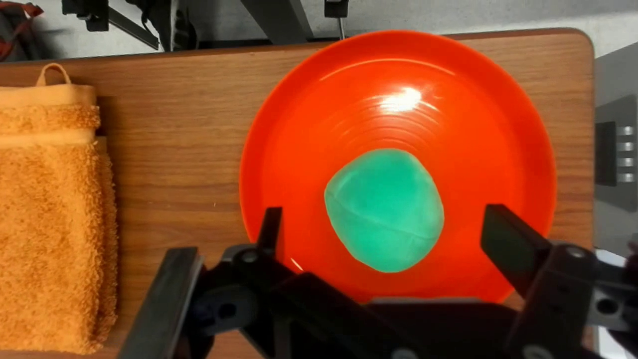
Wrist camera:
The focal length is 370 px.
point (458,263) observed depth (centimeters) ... 23.5
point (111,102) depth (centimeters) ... 26.1
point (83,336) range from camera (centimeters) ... 24.0
